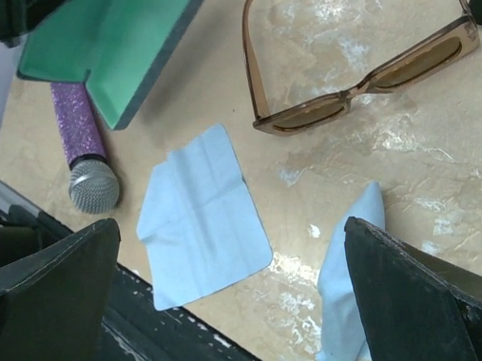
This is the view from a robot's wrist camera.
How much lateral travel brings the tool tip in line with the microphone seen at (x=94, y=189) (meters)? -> left 0.134 meters
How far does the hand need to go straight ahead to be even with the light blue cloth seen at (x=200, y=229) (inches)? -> 5.4 inches
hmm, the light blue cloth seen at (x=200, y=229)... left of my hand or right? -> left
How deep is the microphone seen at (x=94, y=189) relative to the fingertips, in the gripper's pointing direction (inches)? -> 7.5 inches
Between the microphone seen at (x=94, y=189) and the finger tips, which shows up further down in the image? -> the finger tips
